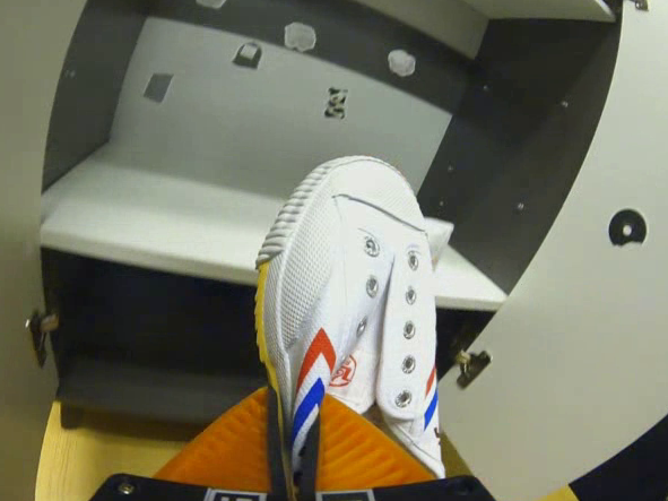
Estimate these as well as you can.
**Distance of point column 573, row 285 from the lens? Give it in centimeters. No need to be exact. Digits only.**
39

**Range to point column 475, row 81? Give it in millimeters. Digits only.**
556

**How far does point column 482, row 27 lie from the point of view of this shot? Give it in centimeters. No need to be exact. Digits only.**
50

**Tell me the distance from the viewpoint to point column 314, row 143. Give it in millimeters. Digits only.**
549

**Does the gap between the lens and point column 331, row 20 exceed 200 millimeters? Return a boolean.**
True

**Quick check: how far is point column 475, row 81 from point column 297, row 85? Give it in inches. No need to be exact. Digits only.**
13

